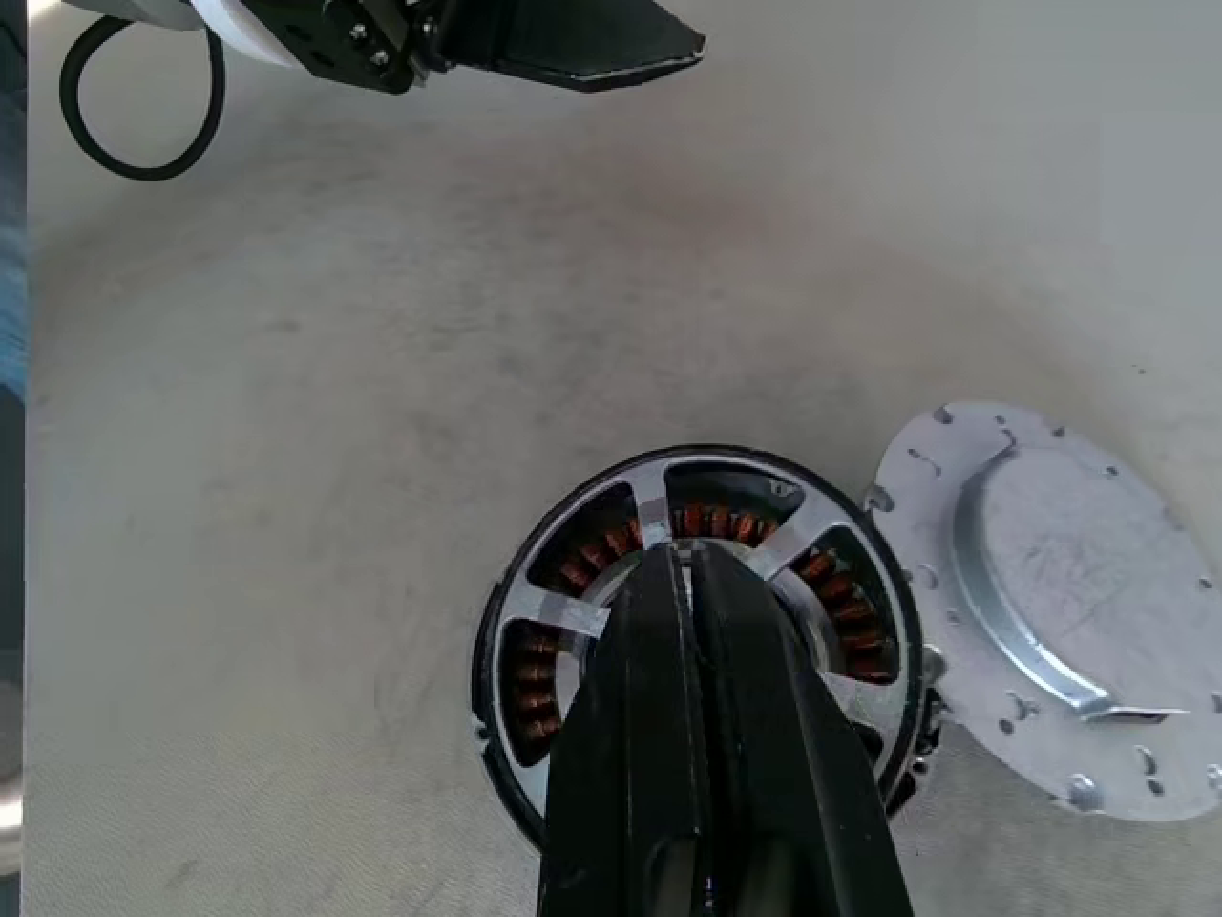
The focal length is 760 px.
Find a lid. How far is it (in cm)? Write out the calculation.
Position in the image: (1066, 597)
Edge pixels: (990, 403), (1146, 820)
Size in the image = sqrt((1146 - 990)**2 + (820 - 403)**2) = 445 px
Actual size ~ 8.5 cm
Depth = focal length * actual size / size in the image = 760 * 8.5 / 445 = 14.5 cm
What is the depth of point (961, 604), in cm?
14.1
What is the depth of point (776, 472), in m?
0.130
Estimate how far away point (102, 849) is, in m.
0.165
